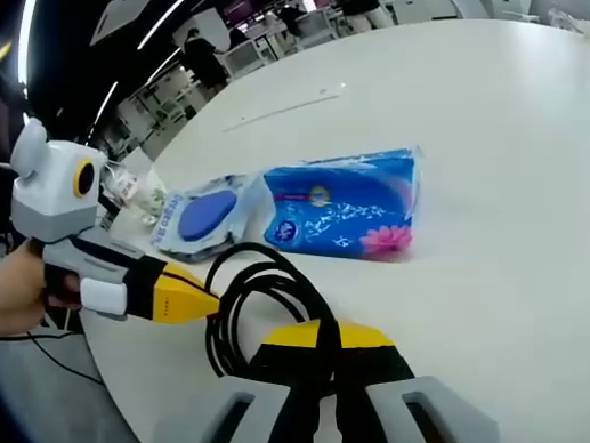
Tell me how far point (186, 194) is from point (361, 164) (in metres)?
0.298

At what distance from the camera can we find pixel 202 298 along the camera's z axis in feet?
0.486

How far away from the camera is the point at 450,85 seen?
0.246 m

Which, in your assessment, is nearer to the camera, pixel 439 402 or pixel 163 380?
pixel 439 402

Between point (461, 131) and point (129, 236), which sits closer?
point (461, 131)

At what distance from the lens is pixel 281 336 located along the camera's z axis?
0.295ft

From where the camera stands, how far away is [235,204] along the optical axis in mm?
283

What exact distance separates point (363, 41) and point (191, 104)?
422.9 centimetres

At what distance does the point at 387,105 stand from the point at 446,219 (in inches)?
7.85

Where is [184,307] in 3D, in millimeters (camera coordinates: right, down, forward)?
(-74, 56, 140)

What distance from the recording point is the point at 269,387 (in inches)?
2.23

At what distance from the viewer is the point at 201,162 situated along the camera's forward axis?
0.463 m

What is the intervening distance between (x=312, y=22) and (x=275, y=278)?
2825 mm

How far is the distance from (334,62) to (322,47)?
310 millimetres

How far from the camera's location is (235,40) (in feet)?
7.424

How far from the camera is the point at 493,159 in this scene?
0.155 m

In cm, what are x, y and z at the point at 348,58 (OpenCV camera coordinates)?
(12.0, -40.3, 48.7)

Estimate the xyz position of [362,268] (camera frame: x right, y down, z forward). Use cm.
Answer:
(4.8, 3.4, 16.5)

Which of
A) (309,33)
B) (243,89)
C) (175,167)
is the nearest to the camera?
(175,167)

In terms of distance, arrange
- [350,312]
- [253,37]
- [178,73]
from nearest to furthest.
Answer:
[350,312] < [253,37] < [178,73]

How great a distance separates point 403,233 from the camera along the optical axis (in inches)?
5.87

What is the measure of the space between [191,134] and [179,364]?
0.713 metres

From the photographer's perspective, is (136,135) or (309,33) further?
(136,135)
